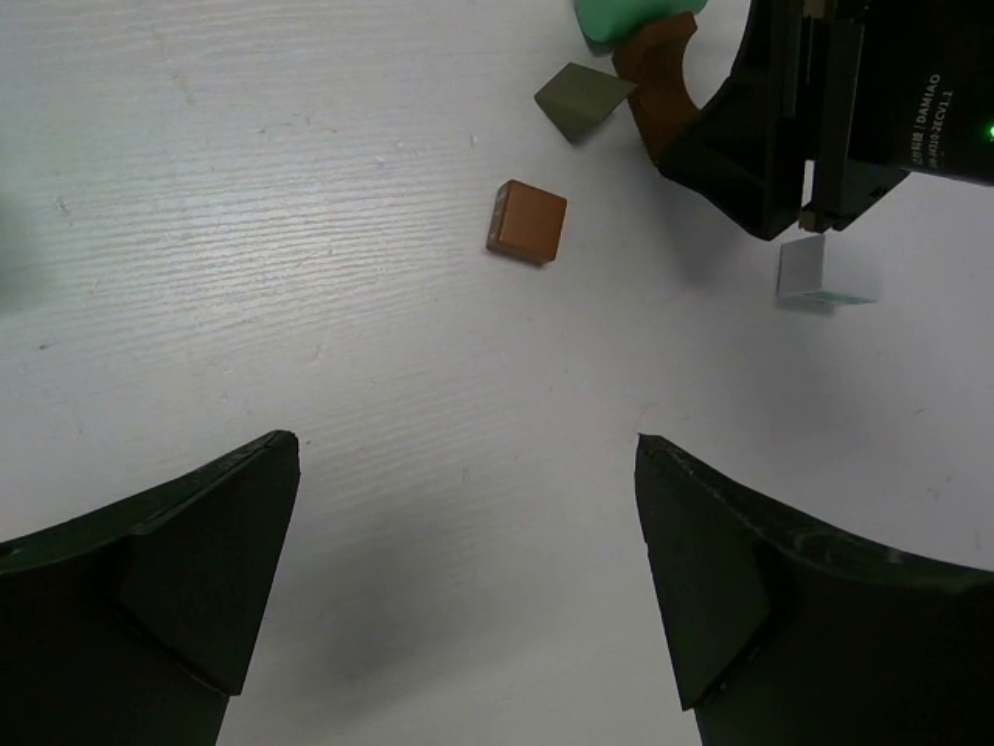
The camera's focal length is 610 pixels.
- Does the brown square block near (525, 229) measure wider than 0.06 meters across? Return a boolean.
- False
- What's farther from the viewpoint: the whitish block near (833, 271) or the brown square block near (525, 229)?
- The whitish block is deeper.
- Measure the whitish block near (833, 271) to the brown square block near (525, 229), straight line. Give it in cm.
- The distance is about 16.9 centimeters.
